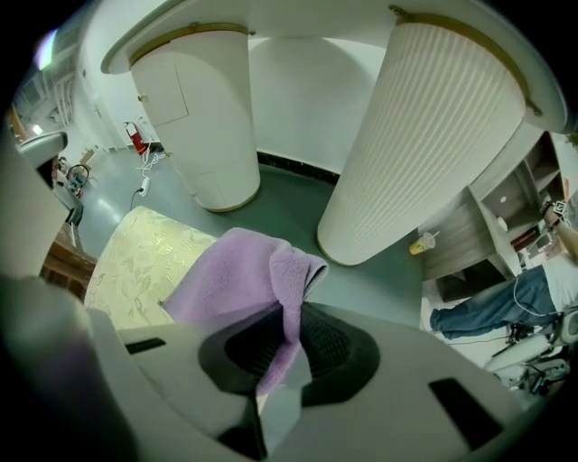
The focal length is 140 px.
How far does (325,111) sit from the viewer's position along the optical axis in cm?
49.4

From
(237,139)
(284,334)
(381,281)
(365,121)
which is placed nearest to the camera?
(284,334)

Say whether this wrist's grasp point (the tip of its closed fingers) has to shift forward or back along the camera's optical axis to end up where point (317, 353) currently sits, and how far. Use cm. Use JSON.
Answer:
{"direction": "back", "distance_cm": 3.3}

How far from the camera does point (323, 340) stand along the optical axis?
7.1cm

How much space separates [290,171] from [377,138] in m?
0.720

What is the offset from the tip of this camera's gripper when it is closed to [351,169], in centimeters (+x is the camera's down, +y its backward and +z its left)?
(-22.0, -20.8, -16.7)

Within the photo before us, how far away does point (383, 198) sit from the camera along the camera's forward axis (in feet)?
0.857

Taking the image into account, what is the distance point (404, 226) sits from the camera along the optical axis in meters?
0.287

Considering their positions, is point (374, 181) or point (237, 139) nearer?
point (374, 181)

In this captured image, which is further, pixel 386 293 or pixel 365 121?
pixel 386 293

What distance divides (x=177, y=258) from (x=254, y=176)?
61.0 centimetres

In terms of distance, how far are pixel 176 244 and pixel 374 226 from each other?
0.414 metres

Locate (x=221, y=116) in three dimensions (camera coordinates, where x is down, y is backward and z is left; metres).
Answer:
(-0.363, -0.319, 0.210)

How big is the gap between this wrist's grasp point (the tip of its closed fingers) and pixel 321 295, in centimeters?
47.4

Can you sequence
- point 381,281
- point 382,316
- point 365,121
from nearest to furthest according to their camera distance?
point 365,121 → point 382,316 → point 381,281

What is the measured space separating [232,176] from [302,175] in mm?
480

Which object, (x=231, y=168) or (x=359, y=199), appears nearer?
(x=359, y=199)

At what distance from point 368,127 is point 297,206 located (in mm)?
539

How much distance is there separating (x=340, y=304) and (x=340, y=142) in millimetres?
767

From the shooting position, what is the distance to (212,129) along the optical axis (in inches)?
13.11

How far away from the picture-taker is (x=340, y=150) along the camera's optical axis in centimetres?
63.2

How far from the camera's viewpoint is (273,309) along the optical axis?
96 mm

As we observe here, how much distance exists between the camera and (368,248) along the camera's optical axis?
0.420m

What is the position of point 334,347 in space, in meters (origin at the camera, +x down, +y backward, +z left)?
(0.063, -0.060, -0.025)

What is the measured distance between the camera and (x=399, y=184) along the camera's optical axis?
216mm

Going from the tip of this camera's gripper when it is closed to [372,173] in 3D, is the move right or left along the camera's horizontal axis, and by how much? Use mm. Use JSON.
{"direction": "right", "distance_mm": 183}

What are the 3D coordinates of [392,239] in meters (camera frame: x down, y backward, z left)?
(0.016, -0.346, -0.302)
